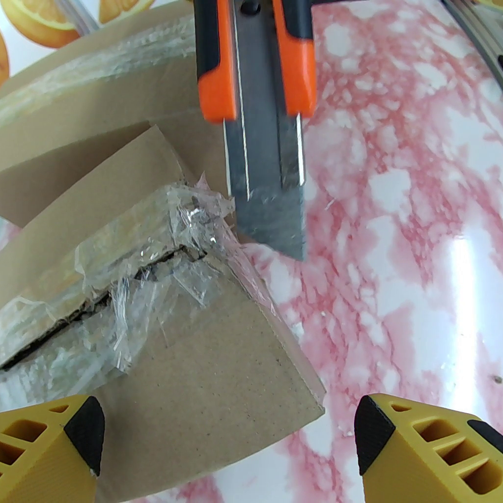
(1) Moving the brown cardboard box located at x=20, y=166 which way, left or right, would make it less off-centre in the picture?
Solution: Right.
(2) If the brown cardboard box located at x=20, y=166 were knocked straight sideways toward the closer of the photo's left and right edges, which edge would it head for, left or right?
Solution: Left.
